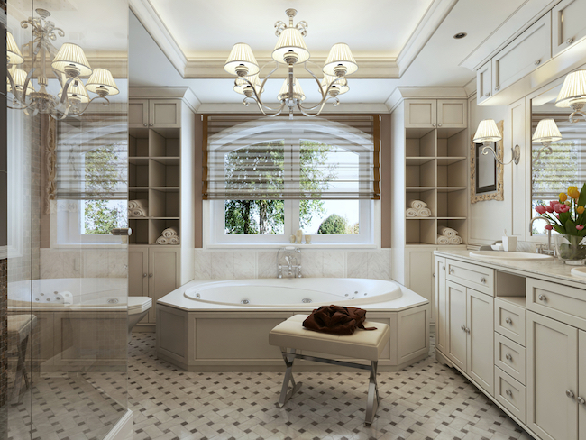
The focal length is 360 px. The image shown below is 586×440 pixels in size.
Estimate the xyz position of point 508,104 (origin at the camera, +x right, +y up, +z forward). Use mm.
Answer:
(1640, 884, 2717)

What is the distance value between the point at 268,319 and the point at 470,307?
141 centimetres

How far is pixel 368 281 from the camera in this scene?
3.59m

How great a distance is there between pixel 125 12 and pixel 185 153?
1960 millimetres

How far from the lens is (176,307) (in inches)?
107

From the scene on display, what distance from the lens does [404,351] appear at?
2.72 metres

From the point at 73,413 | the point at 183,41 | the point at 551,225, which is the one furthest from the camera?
the point at 183,41

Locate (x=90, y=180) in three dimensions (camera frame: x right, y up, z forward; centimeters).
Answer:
(-82, 16, 144)

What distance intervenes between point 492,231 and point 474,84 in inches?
54.3

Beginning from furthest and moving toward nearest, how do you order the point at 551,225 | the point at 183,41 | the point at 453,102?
the point at 453,102 → the point at 183,41 → the point at 551,225

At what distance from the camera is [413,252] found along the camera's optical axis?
3.58 metres

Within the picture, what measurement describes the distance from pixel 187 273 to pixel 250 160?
1.39 metres

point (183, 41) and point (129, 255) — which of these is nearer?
point (183, 41)

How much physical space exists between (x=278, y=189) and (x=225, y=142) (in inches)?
30.9

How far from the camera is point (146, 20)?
239 cm

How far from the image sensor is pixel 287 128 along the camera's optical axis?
3961mm

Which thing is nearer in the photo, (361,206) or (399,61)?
(399,61)

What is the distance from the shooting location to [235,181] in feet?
12.9

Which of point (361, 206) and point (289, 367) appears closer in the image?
point (289, 367)

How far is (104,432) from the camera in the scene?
153 centimetres

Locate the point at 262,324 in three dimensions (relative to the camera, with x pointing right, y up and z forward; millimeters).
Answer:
(-228, -785, 2684)

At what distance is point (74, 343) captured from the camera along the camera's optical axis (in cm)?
133

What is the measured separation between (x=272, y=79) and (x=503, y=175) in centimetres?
213
